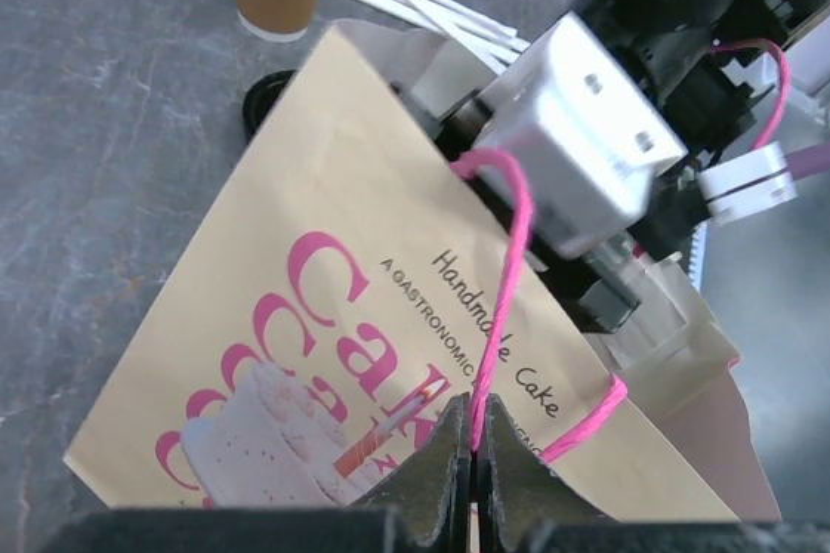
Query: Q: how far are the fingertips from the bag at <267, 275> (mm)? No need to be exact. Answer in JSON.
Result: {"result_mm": 85}
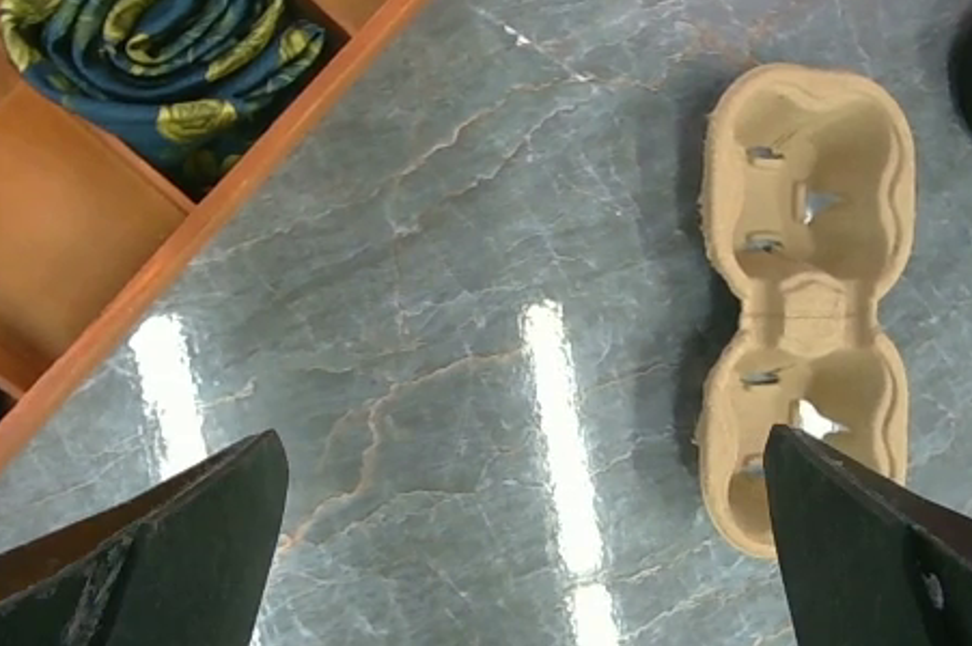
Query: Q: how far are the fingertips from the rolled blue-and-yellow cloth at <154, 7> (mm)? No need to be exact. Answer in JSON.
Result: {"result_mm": 226}
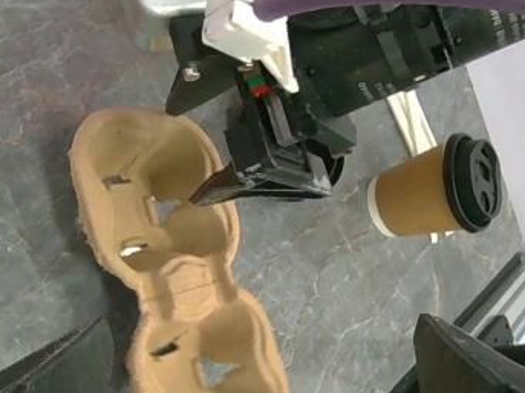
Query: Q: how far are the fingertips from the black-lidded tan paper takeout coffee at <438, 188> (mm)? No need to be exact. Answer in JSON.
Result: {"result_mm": 399}
